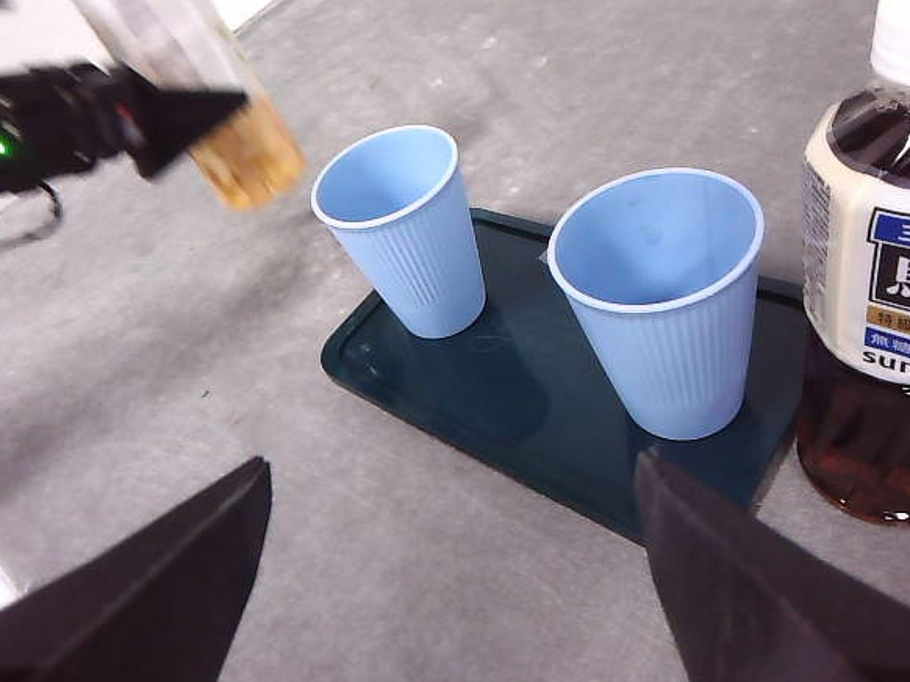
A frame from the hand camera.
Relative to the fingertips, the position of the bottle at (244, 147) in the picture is higher.
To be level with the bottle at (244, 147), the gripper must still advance 31 cm.
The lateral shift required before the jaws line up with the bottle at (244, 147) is 12 cm left.
